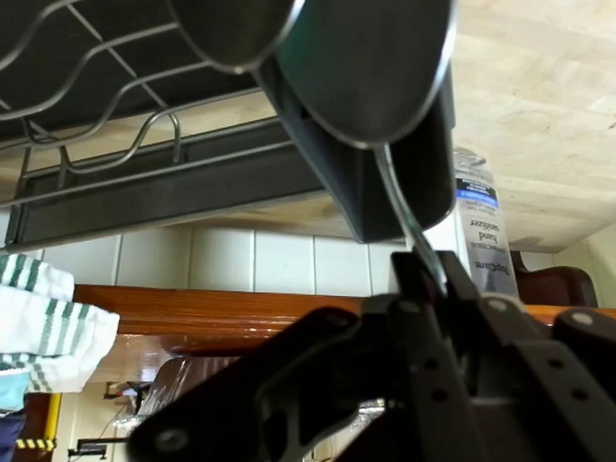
The point at [122, 366] sits 551 mm from the camera.
Measured from the camera, the point at [161, 173] is 343 mm away.
From the lens, the point at [33, 194] is about 364 mm away.
